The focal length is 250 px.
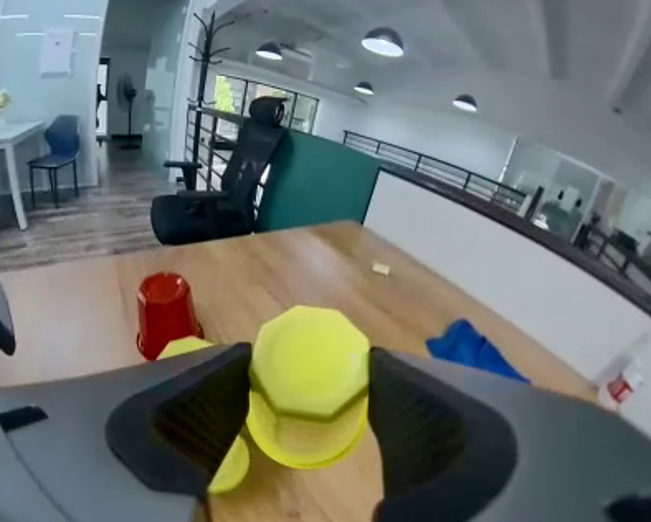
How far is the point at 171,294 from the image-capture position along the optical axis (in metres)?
0.203

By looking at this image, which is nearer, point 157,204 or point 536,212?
point 157,204

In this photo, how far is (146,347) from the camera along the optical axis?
0.713 ft

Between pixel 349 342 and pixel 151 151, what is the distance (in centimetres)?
394.8

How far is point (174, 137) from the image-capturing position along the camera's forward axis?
2414mm

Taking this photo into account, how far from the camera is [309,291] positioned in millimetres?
504

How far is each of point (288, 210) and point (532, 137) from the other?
17.978ft

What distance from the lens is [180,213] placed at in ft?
3.978

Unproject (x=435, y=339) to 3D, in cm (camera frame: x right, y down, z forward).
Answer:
(21.5, 15.6, 46.9)

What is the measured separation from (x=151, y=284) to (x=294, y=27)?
5.918 meters

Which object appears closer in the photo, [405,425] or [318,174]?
[405,425]

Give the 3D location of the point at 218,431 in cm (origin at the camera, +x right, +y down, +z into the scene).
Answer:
(-3.5, 5.9, 7.3)

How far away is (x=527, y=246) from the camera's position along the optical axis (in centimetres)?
51.8

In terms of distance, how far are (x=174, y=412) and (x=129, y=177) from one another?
3.560 m

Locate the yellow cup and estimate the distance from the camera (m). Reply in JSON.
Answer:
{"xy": [308, 385], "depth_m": 0.089}

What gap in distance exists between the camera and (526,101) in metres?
3.625

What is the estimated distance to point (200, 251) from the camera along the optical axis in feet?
1.669

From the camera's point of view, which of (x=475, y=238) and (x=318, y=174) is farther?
(x=318, y=174)
